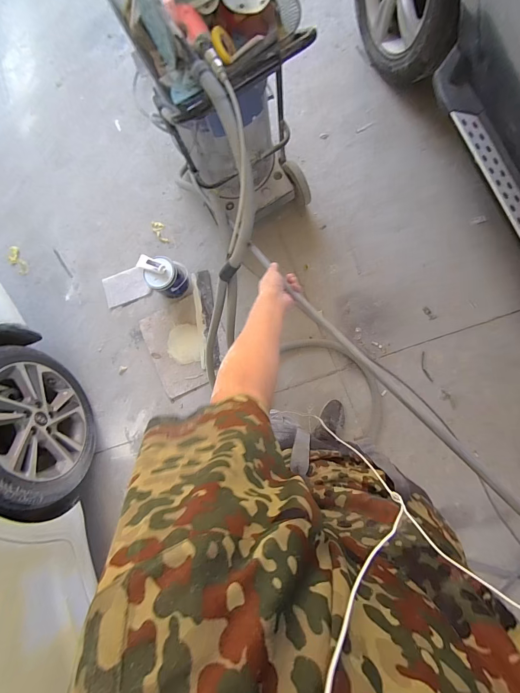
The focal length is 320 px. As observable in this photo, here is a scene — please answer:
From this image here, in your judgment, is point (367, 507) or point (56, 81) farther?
point (56, 81)

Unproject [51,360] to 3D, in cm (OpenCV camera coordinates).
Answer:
(-87.5, 5.9, 133.1)

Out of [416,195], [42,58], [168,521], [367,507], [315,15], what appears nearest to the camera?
[168,521]

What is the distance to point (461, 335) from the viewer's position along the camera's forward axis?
1312mm

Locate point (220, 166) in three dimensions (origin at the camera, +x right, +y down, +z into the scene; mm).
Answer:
(-153, -694, 1224)

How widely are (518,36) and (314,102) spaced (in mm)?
845

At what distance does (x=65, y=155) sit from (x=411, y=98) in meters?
1.658

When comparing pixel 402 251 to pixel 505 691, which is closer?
pixel 505 691

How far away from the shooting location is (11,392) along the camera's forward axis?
1131mm

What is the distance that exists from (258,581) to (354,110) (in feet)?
5.944

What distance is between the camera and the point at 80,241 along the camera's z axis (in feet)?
5.120

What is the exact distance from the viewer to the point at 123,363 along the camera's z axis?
57.81 inches

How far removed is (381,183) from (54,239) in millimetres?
1571

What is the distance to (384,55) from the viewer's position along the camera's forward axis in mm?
1383

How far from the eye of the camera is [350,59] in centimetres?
146.9

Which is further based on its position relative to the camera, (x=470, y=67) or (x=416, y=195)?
(x=416, y=195)

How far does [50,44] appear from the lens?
170.0 cm

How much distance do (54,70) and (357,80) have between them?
1570mm

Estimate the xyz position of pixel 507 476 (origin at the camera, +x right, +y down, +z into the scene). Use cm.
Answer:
(98.8, 51.8, 126.4)

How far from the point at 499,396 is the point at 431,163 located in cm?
102.3

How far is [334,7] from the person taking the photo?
1524 millimetres

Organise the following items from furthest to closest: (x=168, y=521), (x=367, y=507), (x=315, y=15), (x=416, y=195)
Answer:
(x=315, y=15) → (x=416, y=195) → (x=367, y=507) → (x=168, y=521)

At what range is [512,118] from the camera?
0.974m
